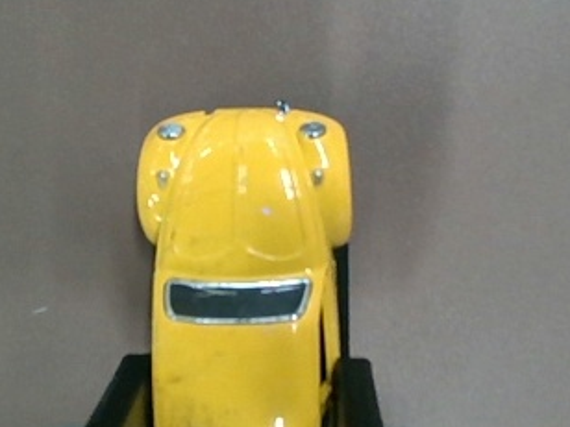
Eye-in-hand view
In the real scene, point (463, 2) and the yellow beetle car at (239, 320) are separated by 8.9cm, point to point.
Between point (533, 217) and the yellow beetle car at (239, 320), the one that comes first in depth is the yellow beetle car at (239, 320).
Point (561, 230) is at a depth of 17.3cm.
